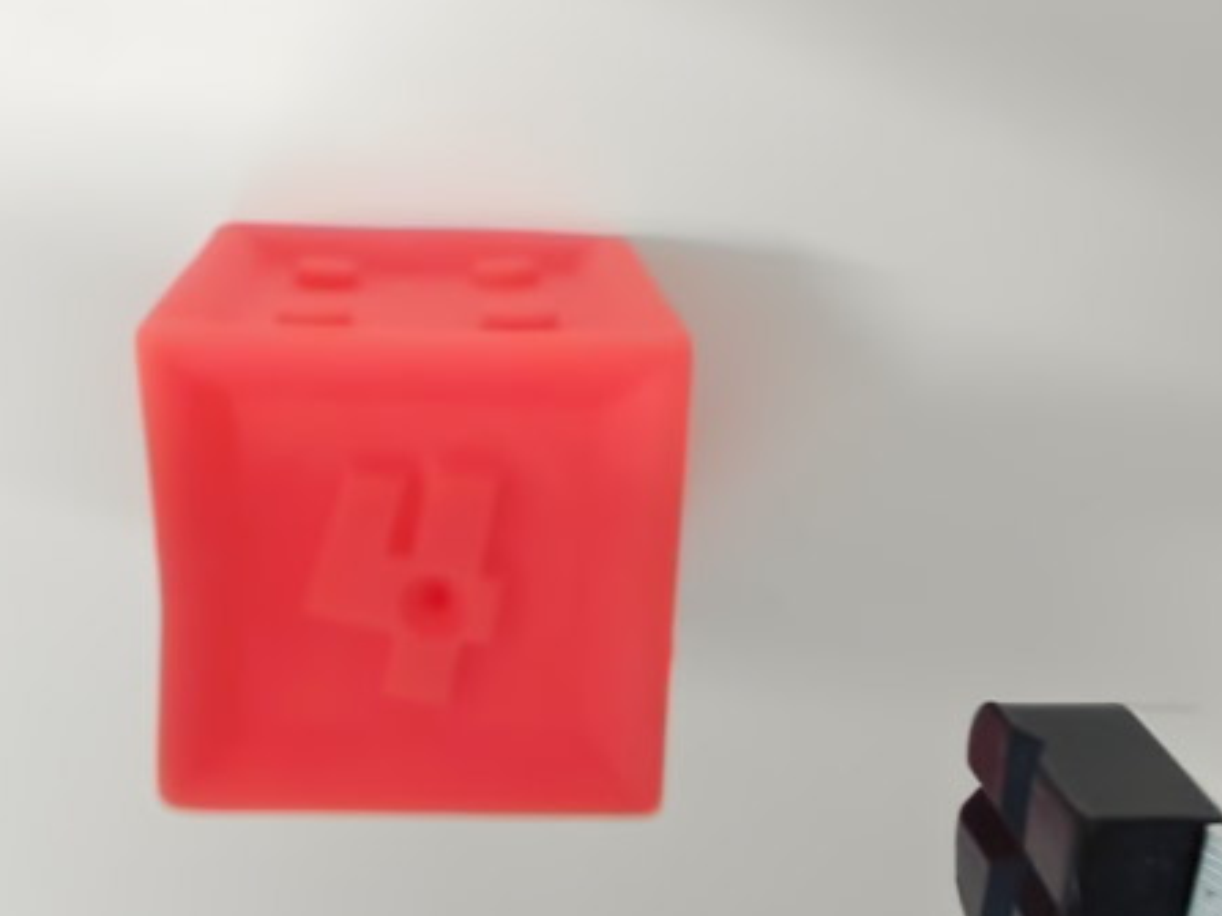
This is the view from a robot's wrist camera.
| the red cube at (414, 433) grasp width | 5.4 centimeters |
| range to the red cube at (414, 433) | 14.2 centimeters |
